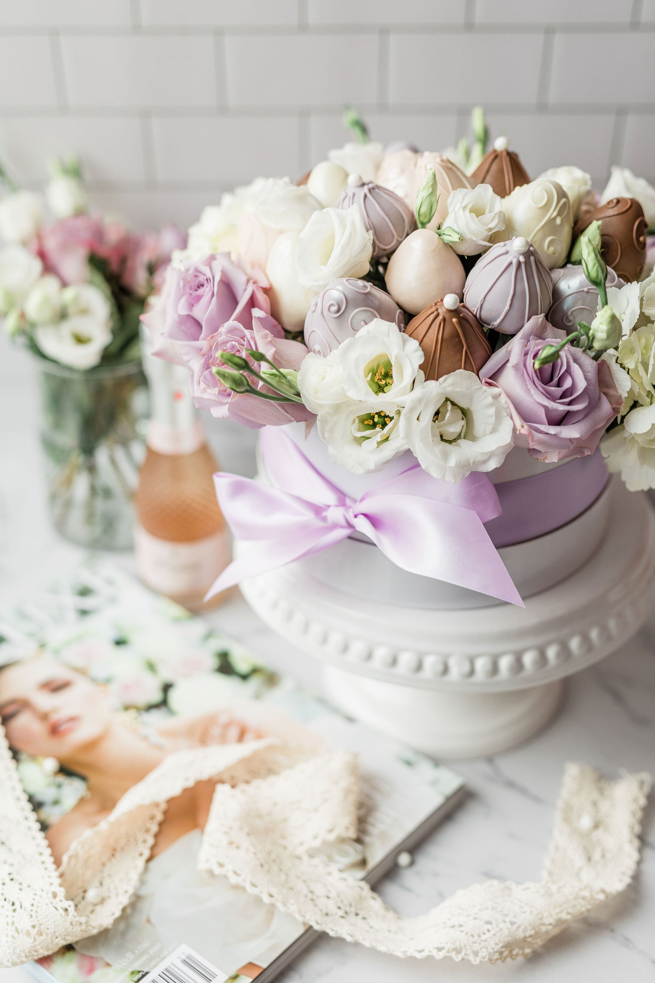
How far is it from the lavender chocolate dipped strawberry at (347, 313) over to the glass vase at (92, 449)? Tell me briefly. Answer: ~36.3 centimeters
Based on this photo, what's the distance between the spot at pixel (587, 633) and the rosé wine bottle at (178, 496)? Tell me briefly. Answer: ~29.2 centimeters
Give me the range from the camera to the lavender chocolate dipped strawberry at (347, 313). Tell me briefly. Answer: About 61.2 centimeters.
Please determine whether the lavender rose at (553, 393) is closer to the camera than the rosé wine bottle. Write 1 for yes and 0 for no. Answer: 1
